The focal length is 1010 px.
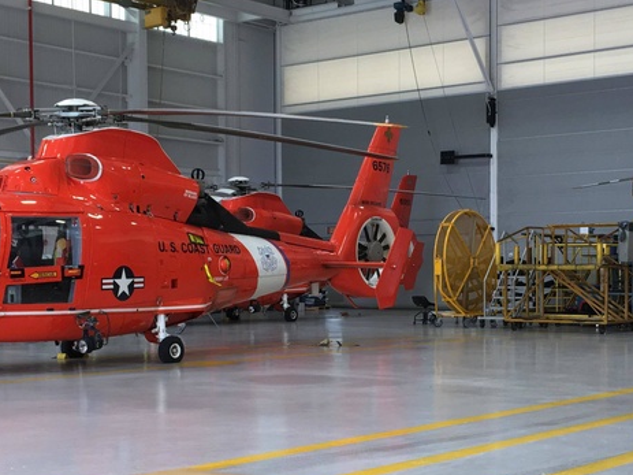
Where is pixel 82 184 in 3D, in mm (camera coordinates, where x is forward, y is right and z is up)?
(11695, -2601, 583)

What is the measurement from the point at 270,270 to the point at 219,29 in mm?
17011

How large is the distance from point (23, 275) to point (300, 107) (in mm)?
19823

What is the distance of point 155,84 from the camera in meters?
28.1

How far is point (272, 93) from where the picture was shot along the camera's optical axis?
30693 mm

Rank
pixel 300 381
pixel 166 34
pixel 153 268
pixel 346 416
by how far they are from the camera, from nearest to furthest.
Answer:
pixel 346 416 → pixel 300 381 → pixel 153 268 → pixel 166 34

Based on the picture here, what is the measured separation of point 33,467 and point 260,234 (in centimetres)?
880

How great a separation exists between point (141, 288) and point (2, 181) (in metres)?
1.90

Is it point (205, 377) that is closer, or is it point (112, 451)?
point (112, 451)

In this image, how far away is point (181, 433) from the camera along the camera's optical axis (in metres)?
6.84

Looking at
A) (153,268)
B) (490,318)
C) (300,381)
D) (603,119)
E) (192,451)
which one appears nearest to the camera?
(192,451)

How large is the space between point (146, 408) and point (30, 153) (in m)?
17.3

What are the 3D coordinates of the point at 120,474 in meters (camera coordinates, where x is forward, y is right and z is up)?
(5.45, -1.04, -1.27)

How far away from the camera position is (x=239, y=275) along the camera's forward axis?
13520 millimetres

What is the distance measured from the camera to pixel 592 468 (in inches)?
208

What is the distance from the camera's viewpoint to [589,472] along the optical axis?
5181 millimetres

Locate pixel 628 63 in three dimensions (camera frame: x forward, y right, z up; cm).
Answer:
(2348, 732, 409)

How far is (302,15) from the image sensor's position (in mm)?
30139

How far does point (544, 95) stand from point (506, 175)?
7.30 ft

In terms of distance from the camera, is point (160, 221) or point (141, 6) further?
point (141, 6)

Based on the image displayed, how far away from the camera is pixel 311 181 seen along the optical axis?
96.2 feet

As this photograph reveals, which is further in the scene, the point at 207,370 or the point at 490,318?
the point at 490,318

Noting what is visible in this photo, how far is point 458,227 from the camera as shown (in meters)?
20.2
